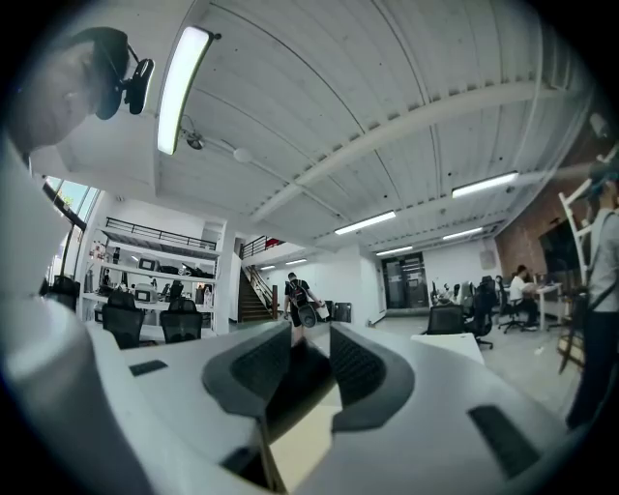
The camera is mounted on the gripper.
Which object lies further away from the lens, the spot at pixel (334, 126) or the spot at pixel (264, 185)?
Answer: spot at pixel (264, 185)
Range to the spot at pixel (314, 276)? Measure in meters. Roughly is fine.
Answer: 5.3
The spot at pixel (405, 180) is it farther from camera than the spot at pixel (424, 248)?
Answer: no
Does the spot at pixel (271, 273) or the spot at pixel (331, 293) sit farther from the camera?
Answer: spot at pixel (271, 273)
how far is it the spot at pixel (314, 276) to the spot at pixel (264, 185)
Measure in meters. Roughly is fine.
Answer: 3.9
